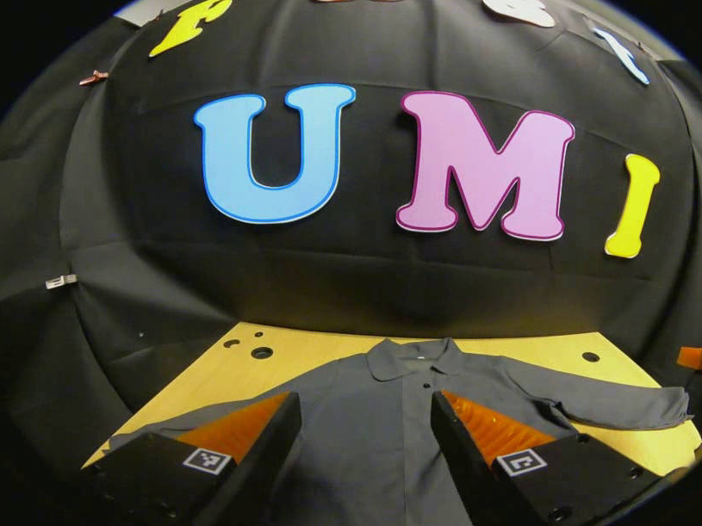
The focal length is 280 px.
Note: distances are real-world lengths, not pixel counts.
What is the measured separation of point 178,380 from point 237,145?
0.551 m

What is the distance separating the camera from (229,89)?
430 mm

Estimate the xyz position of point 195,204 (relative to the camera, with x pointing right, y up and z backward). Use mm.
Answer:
(-349, 152, -538)

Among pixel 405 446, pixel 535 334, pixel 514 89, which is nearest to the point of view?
pixel 405 446

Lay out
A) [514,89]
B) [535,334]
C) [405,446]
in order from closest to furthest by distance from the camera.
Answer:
[405,446] < [514,89] < [535,334]

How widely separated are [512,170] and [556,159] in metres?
0.107

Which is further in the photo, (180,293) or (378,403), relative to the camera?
(180,293)

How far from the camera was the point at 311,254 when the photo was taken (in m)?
0.566

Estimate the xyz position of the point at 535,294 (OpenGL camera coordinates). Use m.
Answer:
(0.420, -0.079, -0.526)

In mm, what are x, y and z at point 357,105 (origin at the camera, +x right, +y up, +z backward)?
(6, 327, -428)

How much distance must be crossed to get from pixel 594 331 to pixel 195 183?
1094mm

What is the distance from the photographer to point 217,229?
0.561m

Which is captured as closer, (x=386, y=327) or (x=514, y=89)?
(x=514, y=89)

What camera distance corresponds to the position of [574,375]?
366 mm

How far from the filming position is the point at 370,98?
420 millimetres

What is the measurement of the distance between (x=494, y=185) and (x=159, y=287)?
0.843 metres

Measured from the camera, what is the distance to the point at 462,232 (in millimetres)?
494

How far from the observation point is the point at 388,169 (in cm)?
46.7

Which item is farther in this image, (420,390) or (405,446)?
(420,390)

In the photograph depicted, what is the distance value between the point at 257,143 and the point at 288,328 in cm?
50.8

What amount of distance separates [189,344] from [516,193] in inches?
35.77

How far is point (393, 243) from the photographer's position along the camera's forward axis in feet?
1.735

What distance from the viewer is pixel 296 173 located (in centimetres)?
48.8
